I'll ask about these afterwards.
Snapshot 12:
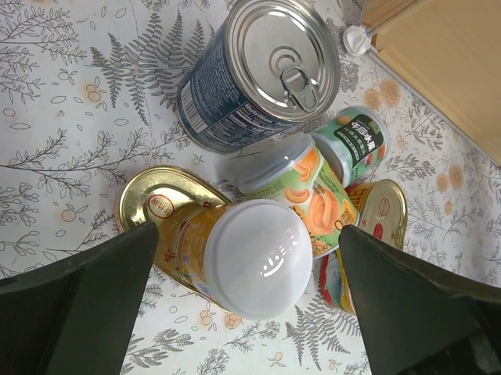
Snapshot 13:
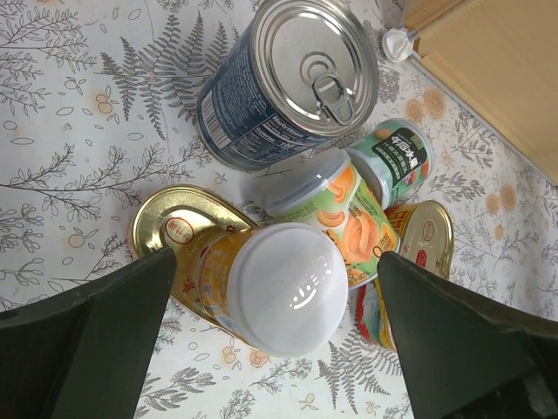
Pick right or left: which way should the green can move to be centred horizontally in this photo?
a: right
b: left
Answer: b
